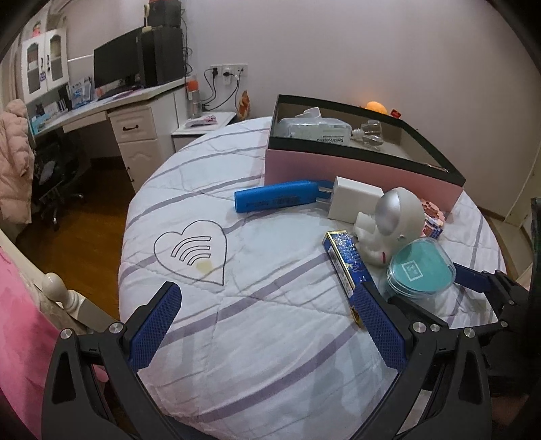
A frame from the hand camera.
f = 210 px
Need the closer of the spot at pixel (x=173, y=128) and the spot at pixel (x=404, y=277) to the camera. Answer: The spot at pixel (x=404, y=277)
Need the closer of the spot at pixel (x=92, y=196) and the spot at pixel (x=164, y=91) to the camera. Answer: The spot at pixel (x=164, y=91)
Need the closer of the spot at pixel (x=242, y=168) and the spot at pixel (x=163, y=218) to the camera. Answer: The spot at pixel (x=163, y=218)
